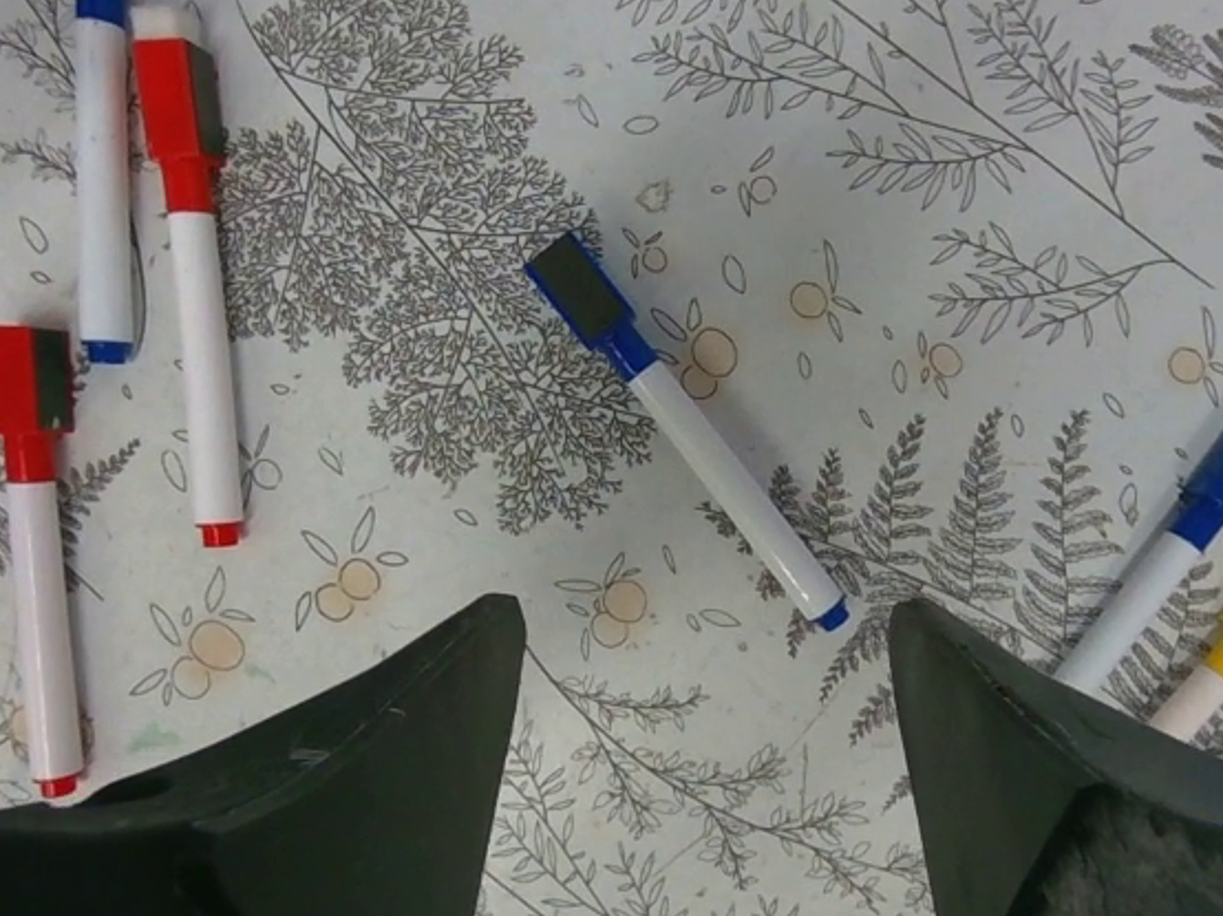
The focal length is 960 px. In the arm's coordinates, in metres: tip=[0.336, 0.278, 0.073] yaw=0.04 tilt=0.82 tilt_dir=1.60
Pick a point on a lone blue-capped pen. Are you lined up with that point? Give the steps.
Lone blue-capped pen: at (692, 438)
Going straight down, the gripper lands at: (702, 566)
Offset right in the image: about -0.002 m
Offset up in the image: about 0.029 m
Image right, in the arm's axes = (cos(yaw), sin(yaw)) = (cos(0.04), sin(0.04)) = (0.999, 0.040)
Image up, in the arm's axes = (-sin(yaw), cos(yaw)) = (-0.040, 0.999)
Move = offset right * image right + offset up * image up = -0.002 * (0.999, 0.040) + 0.029 * (-0.040, 0.999) = (-0.003, 0.029) m
Goal = tip + move = (0.336, 0.278) + (-0.003, 0.029) = (0.333, 0.307) m
Distance to move = sqrt((-0.003)^2 + 0.029^2) = 0.029 m
Lined up (within 0.02 m)? 0.029 >= 0.02, so no
